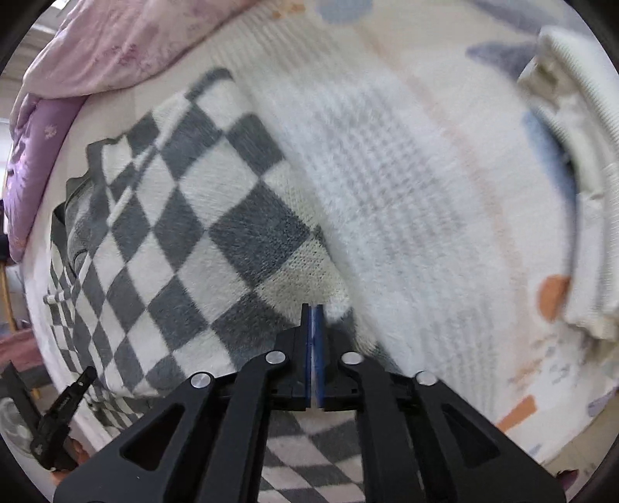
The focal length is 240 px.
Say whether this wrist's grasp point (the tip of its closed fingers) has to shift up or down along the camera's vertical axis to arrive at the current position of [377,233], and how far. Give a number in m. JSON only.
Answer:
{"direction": "up", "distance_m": 0.048}

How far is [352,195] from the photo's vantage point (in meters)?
0.15

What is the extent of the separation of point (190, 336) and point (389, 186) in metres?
0.18

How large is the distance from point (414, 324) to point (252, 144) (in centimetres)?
17.1

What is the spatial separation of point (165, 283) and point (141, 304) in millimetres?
40

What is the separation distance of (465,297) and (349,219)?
3.82 inches

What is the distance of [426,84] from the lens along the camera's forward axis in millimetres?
132

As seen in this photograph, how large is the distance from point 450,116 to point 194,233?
0.689ft

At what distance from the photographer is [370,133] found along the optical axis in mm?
144

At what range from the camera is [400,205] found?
14.0 cm

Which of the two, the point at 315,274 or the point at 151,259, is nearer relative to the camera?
the point at 315,274

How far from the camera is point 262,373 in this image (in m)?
0.07

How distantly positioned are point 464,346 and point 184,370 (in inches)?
8.46

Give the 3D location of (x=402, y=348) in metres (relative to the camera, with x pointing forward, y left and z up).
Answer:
(0.141, -0.062, -0.063)

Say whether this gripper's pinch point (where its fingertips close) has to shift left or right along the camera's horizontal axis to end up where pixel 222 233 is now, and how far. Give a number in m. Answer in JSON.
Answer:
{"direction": "left", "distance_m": 0.062}

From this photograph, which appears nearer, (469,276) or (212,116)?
(469,276)

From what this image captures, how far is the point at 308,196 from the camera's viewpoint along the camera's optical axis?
0.15 metres

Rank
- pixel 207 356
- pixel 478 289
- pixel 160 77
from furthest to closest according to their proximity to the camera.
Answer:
pixel 160 77, pixel 207 356, pixel 478 289

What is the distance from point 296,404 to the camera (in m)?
0.07

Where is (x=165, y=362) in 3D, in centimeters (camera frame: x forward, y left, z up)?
(16.2, 12.2, -9.4)

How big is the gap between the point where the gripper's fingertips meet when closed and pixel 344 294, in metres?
0.03

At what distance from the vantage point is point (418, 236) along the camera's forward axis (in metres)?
0.14

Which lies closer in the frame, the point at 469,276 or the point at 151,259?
the point at 469,276

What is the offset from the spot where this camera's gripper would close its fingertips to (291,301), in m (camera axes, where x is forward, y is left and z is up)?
(0.022, 0.012, 0.005)

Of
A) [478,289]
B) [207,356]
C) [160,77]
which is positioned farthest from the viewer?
[160,77]

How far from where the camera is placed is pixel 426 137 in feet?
0.44

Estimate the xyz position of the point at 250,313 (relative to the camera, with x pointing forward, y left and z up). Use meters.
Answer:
(0.155, 0.039, -0.042)
